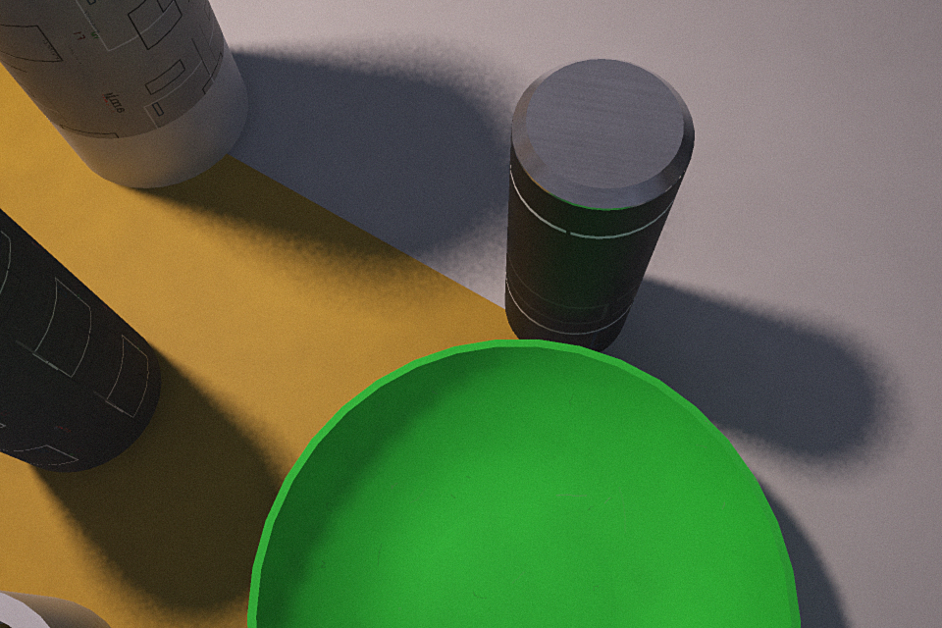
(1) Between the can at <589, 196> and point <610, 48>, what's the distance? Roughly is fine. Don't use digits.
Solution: Nine inches.
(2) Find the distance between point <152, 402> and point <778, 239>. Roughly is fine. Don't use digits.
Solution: Eleven inches.
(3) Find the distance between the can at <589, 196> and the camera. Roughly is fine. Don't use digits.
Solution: Nine inches.
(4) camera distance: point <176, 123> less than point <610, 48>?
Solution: Yep.
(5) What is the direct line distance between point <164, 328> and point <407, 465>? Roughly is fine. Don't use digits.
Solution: Five inches.
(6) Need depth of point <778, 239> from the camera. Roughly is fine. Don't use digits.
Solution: Fourteen inches.
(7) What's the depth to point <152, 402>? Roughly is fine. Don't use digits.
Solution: Thirteen inches.
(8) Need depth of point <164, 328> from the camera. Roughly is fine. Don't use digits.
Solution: Fourteen inches.
